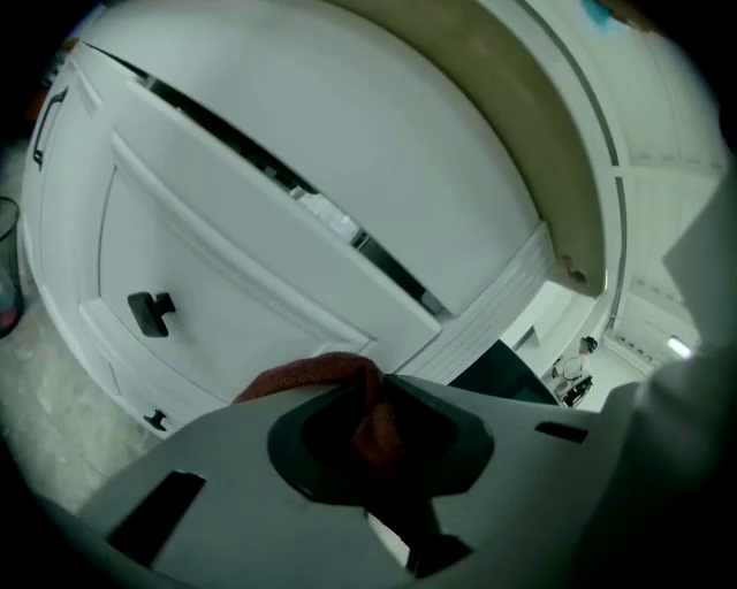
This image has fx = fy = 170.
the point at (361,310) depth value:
8.8 cm
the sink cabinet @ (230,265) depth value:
7.2 cm
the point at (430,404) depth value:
6.6 cm
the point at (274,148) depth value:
5.5 cm
